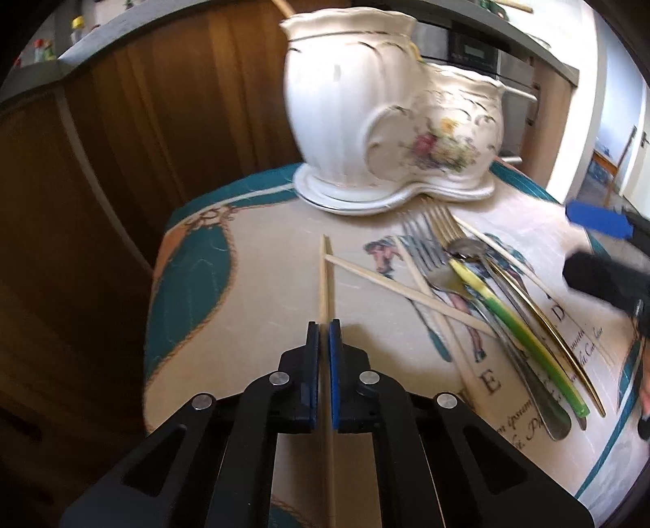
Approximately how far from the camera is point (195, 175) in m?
0.35

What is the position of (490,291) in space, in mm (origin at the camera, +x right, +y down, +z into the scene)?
(99, 14, 126)

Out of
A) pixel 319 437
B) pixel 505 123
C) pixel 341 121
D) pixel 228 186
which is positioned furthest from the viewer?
pixel 505 123

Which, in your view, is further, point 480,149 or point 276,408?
point 480,149

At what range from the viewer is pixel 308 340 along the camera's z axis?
0.10 meters

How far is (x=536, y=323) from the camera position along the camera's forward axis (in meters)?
0.12

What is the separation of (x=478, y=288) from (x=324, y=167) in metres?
0.12

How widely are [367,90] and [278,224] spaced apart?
0.12m

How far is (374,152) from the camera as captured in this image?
0.14 metres

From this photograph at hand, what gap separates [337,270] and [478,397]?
0.370 ft

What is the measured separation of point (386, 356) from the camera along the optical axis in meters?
0.12

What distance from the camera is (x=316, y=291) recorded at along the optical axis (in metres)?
0.15

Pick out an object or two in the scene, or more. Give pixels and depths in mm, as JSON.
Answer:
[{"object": "pale wooden chopstick", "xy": [325, 276], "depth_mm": 154}, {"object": "yellow-green plastic utensil", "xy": [511, 321], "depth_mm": 111}, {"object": "white double ceramic holder", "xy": [358, 122], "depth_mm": 120}, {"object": "gold fork", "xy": [445, 223], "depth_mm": 179}, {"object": "silver fork", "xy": [423, 248], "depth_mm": 165}]

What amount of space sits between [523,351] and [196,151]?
0.45 meters

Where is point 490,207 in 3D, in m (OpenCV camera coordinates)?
(0.154, -0.057, 0.192)

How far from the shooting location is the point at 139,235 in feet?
1.22

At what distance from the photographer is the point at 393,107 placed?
114mm
